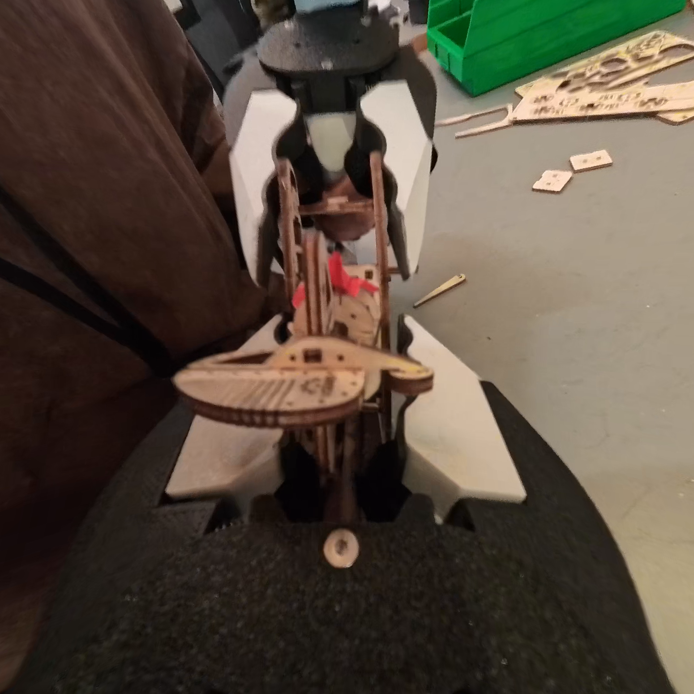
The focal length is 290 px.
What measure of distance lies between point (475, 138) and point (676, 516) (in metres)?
0.42

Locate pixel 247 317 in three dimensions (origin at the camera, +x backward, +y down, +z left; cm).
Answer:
(-25.8, -2.6, 8.9)

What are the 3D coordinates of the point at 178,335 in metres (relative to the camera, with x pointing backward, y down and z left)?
(-0.206, -0.008, 0.120)

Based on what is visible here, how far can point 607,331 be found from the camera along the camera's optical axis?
0.651 ft

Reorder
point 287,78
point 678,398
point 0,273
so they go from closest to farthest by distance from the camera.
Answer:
point 0,273 < point 287,78 < point 678,398

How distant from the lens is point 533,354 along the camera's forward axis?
20.6cm

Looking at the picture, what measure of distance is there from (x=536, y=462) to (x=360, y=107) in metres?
0.16

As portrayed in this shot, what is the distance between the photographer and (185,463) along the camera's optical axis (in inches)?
2.65

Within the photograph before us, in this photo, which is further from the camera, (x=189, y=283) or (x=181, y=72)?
(x=181, y=72)

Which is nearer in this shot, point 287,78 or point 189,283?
point 287,78

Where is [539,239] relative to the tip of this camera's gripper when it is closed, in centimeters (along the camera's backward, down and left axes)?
(-10.6, -8.0, -17.1)

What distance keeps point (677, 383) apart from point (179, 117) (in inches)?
15.96

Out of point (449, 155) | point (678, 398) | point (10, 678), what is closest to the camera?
point (10, 678)

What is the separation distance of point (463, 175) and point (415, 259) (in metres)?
0.30

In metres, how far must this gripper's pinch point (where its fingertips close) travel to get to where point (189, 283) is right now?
0.13

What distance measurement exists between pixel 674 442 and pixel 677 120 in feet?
1.06

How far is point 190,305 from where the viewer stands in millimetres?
212

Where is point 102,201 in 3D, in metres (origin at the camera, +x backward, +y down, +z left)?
(-0.160, -0.080, 0.135)

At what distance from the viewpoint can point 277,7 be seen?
1357mm

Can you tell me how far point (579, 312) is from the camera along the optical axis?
8.33 inches

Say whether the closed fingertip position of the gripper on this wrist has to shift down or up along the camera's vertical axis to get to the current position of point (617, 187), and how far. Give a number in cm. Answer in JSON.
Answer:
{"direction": "up", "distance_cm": 12.9}

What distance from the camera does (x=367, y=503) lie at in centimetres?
17.6

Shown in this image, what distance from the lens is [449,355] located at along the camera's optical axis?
0.10 m

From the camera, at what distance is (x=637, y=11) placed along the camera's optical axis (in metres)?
0.38

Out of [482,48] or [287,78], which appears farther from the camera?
[482,48]

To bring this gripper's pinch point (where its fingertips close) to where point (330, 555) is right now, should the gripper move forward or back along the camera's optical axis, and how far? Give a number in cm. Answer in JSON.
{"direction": "back", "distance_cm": 10.2}

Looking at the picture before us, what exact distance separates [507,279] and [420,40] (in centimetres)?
68.9
